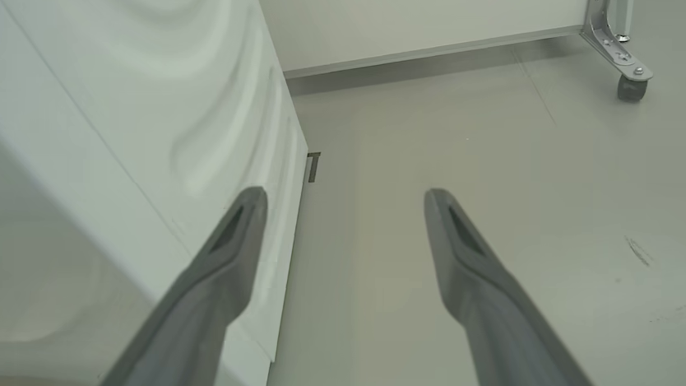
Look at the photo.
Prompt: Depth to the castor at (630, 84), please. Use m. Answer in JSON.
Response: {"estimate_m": 0.662}

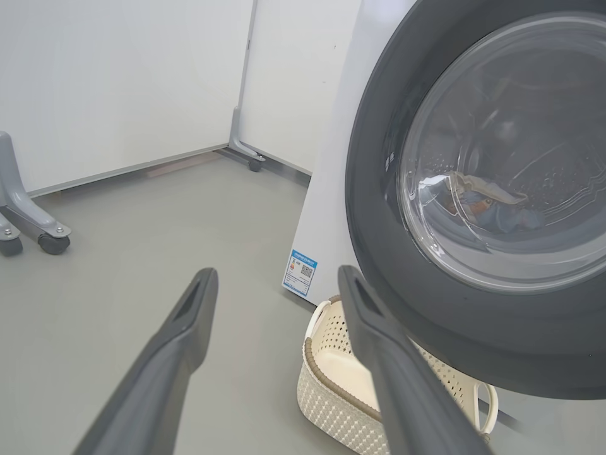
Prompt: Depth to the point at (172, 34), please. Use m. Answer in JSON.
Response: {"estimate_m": 0.755}

